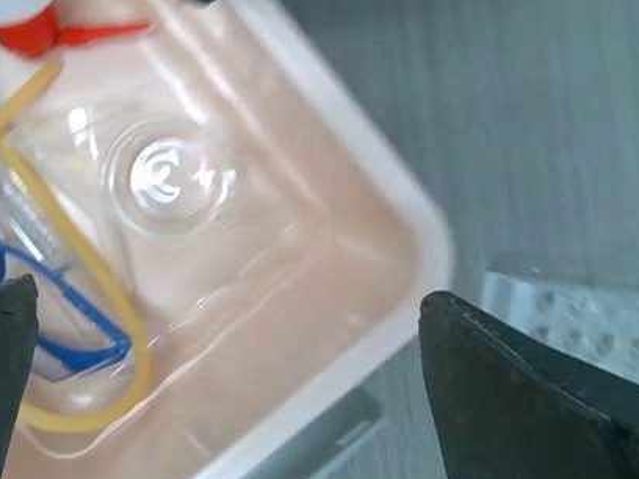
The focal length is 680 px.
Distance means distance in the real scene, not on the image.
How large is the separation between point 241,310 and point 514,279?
0.148 meters

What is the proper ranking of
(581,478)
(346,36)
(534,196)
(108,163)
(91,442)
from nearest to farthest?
(581,478), (91,442), (108,163), (346,36), (534,196)

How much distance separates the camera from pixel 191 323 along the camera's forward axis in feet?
1.188

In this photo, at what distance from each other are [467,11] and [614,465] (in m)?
0.340

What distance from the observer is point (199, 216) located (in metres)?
0.354

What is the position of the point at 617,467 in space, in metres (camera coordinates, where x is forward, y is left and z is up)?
(0.077, -0.032, -0.025)

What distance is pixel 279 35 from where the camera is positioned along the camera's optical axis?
215mm

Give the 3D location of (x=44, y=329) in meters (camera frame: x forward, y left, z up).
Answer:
(0.329, 0.139, -0.046)

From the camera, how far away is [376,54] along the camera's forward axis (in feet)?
1.219

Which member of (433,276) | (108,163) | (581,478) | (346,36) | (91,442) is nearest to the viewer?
(581,478)

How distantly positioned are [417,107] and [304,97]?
0.168 metres

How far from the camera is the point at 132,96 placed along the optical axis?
34.5 cm

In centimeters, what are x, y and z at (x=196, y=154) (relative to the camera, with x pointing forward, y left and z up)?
(34.9, 6.5, 4.5)

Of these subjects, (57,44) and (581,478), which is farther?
(57,44)

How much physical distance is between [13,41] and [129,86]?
0.061 metres

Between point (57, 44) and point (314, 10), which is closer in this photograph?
point (57, 44)

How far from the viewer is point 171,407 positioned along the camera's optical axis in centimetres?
31.7

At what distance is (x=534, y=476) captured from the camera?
97 millimetres

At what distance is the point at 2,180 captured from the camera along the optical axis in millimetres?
326

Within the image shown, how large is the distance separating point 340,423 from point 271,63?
23.2cm

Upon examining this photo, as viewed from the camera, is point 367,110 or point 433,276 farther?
point 367,110

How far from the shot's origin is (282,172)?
35.9cm

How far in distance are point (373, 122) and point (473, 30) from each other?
75 mm
